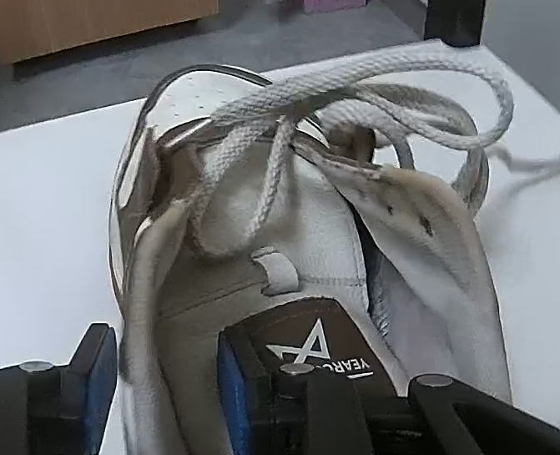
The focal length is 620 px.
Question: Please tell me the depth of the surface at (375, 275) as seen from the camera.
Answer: 175 mm

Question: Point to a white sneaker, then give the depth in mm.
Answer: (340, 236), 179 mm

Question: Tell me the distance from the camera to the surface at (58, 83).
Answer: 989 mm

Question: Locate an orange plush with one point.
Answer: I can't spot any orange plush.

